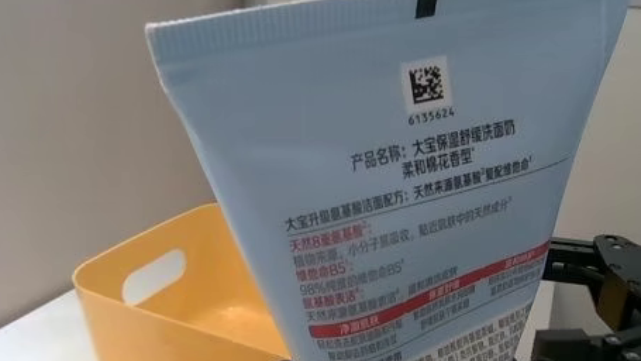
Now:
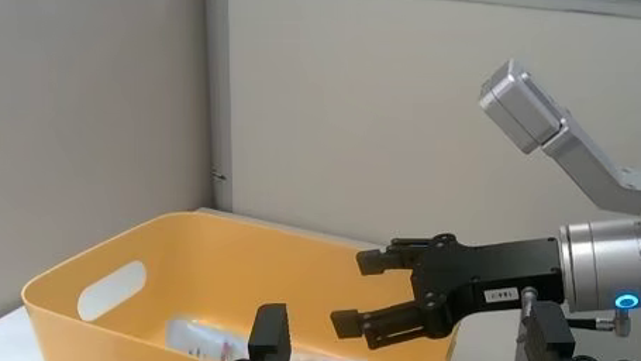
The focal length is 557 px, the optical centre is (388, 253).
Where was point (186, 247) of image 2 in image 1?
[224, 237]
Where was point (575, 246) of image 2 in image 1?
moved
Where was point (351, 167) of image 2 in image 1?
hidden
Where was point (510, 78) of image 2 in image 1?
moved
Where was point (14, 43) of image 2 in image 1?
[66, 39]
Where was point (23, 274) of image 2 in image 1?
[70, 260]
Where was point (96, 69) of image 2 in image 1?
[141, 64]
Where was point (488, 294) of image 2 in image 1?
moved
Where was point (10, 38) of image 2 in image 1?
[63, 35]
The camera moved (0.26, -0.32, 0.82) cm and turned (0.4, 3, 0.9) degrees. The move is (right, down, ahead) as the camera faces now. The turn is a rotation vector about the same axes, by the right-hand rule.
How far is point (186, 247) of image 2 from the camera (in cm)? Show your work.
Match in image 1: (224, 237)
Lens distortion: small
Corrected for the turn = (224, 237) rotated by (-0.4, -3, -0.9) degrees = (192, 244)
Disparity in x = 192 - 186 = 6 px, too small to triangulate
Estimated depth ≈ 51.9 cm
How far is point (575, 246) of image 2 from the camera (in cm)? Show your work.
Match in image 1: it moved, so can't triangulate
Estimated depth ≈ 32.5 cm
